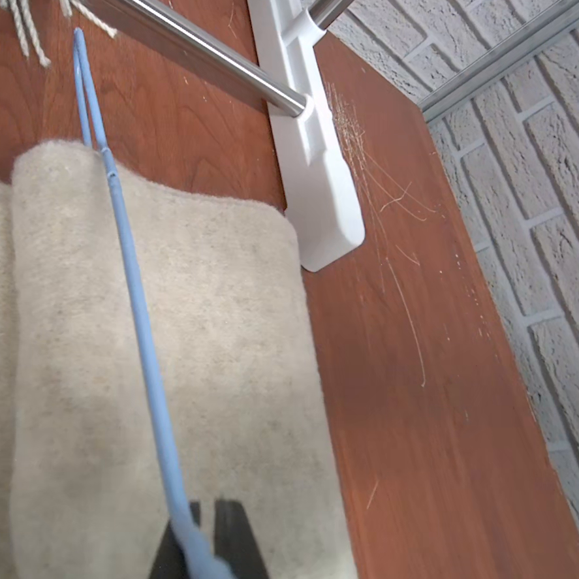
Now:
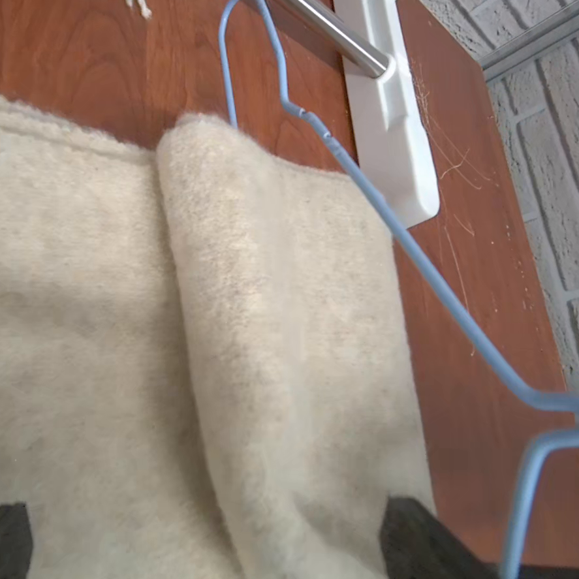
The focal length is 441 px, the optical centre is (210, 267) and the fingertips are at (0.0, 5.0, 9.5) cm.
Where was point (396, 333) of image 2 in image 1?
[294, 361]
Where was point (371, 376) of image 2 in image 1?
[257, 408]
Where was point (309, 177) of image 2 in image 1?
[191, 201]
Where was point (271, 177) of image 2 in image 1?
[140, 201]
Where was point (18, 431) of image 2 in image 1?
out of view
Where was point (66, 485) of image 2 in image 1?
out of view
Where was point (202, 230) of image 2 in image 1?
[34, 250]
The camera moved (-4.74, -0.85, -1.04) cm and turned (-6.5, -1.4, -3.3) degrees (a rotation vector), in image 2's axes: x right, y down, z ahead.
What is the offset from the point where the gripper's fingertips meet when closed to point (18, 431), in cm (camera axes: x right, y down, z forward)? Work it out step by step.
In image 1: out of view, so can't triangulate
Depth by eye: about 13.7 cm
Right of the camera: about -5.9 cm
Down from the camera: about 4.8 cm
From the fingertips = (right, down, depth) - fingertips = (-5.9, 4.8, 13.7) - (0.0, 5.0, 9.5) = (-5.9, -0.2, 4.2) cm
Is that point where the fingertips would close? no
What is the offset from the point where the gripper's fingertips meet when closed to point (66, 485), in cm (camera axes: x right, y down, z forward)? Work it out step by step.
In image 1: out of view, so can't triangulate
Depth by eye: about 14.2 cm
Right of the camera: about -4.6 cm
Down from the camera: about 6.6 cm
From the fingertips = (right, down, depth) - fingertips = (-4.6, 6.6, 14.2) - (0.0, 5.0, 9.5) = (-4.6, 1.6, 4.7) cm
Is that point where the fingertips would close? no
